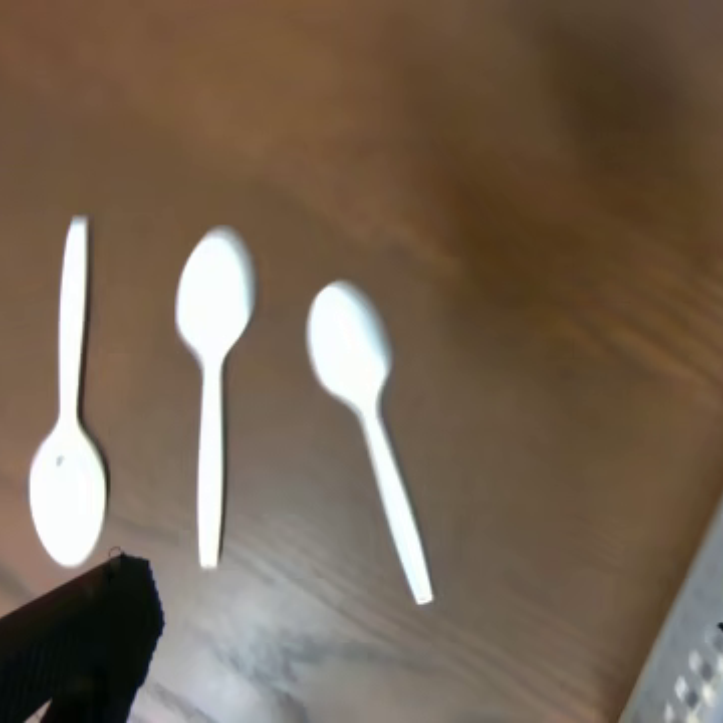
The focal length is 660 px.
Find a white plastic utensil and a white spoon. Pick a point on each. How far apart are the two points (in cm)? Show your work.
White plastic utensil: at (67, 474), depth ≈ 32.6 cm
White spoon: at (348, 350), depth ≈ 33.9 cm
Difference across the image ≈ 15.4 cm
Depth difference = 33.9 − 32.6 = 1.3 cm
Straight-line distance = √(difference across the image² + depth difference²) = √(15.4² + 1.3²) = 15.5 cm
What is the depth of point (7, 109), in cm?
34.2
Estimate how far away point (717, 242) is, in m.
0.355
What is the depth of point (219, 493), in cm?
33.0
